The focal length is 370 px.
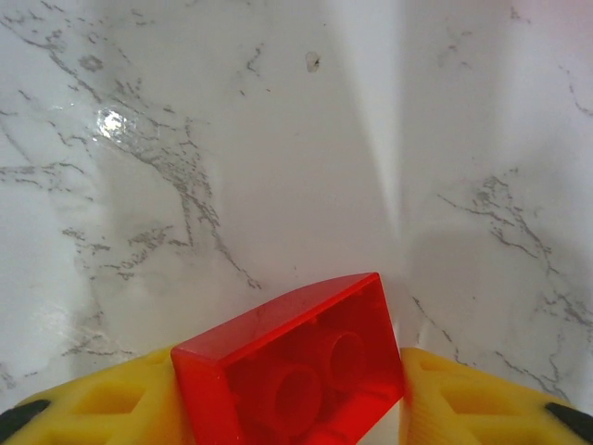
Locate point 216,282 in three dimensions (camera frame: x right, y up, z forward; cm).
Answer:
(-2.1, -1.5, 9.6)

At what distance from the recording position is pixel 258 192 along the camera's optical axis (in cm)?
9.6

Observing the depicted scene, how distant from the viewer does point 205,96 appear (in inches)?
3.73

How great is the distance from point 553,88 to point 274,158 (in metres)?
0.078

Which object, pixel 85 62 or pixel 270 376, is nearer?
pixel 270 376

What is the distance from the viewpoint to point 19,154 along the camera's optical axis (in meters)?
0.093

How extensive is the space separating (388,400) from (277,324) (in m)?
0.033

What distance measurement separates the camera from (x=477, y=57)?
0.097 metres

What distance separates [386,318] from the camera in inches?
3.45

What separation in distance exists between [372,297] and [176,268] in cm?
5.0

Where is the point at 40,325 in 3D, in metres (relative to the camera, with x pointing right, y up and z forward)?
(-0.067, -0.026, 0.094)

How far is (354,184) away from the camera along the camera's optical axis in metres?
0.097

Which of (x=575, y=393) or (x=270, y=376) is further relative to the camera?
(x=575, y=393)

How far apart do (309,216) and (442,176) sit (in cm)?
3.7

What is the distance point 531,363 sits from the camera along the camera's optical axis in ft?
0.328

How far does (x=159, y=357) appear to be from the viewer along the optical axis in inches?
3.25

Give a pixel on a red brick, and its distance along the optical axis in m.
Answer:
(292, 371), 0.071 m
